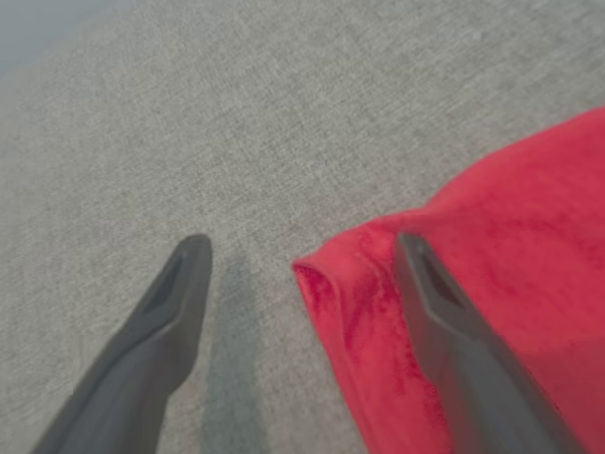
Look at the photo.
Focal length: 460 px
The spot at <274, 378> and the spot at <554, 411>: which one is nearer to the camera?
The spot at <554, 411>.
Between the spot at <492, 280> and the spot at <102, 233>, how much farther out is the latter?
About 0.043 meters.
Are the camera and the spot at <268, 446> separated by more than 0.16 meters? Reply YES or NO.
NO.
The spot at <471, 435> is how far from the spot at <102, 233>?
About 0.108 meters.
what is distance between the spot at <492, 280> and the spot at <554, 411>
About 0.031 meters.
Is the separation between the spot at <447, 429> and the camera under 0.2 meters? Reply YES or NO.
YES.
